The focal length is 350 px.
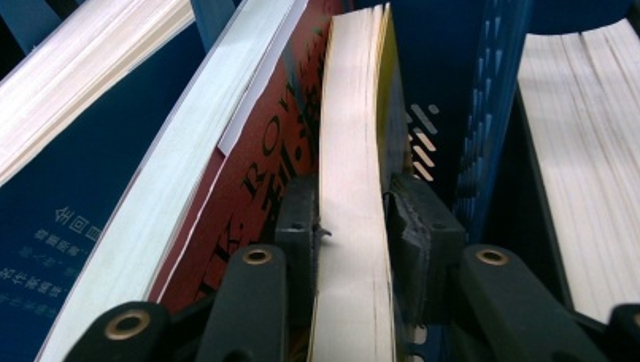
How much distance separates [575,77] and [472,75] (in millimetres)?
78

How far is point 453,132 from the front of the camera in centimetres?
22.5

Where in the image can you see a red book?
(258, 172)

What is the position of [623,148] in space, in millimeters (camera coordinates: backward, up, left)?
(-92, 9, -83)

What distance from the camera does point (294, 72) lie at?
0.321ft

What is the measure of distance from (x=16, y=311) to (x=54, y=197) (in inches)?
1.30

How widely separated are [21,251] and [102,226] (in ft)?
0.074

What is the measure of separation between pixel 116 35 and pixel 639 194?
0.164 meters

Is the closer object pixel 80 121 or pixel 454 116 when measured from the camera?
pixel 80 121

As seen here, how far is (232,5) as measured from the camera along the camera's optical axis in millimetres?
110

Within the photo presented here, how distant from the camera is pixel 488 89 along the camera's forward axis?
0.389 ft

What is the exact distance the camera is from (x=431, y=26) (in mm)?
170

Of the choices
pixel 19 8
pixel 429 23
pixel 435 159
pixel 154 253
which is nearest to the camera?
pixel 154 253

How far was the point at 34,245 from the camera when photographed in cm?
9.6

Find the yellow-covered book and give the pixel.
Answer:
(353, 148)

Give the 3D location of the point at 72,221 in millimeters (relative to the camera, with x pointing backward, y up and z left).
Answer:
(-104, -12, 75)

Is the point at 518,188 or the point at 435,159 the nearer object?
the point at 518,188

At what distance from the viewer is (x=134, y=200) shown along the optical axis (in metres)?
0.074

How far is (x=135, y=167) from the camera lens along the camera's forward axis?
0.388 ft
